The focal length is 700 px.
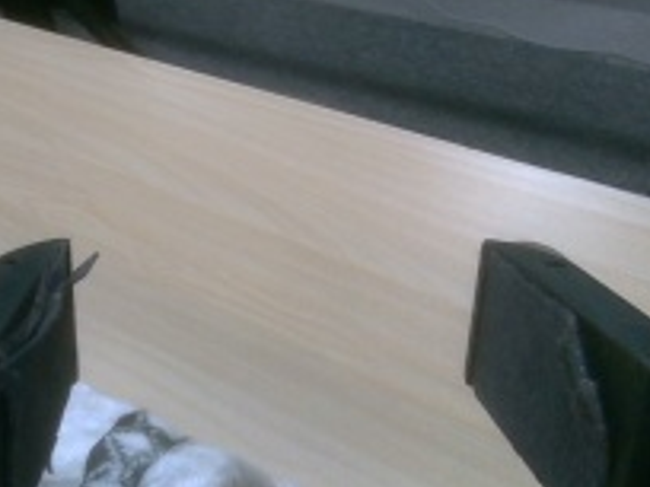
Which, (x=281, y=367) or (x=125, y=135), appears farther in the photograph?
(x=125, y=135)

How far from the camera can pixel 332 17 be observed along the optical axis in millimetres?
1615

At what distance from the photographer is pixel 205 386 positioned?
0.36m

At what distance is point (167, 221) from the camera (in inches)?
17.05

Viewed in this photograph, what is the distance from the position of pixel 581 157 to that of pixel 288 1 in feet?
2.53

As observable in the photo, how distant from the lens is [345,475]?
0.33 m

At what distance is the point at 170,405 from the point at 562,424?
0.29 metres

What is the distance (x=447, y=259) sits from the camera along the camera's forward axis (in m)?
0.41

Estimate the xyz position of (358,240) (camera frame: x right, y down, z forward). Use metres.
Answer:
(0.018, -0.002, 0.420)

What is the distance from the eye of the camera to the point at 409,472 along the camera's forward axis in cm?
33.0

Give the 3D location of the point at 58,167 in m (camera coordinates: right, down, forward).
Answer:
(-0.188, -0.054, 0.468)

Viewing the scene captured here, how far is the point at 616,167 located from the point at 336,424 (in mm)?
1092

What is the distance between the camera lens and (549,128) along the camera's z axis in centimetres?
135.9

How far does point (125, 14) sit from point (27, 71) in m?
1.25

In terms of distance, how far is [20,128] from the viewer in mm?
497

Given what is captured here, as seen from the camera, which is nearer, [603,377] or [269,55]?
[603,377]

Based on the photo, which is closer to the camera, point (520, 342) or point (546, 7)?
point (520, 342)

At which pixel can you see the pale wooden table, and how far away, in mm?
[301,205], 439 mm
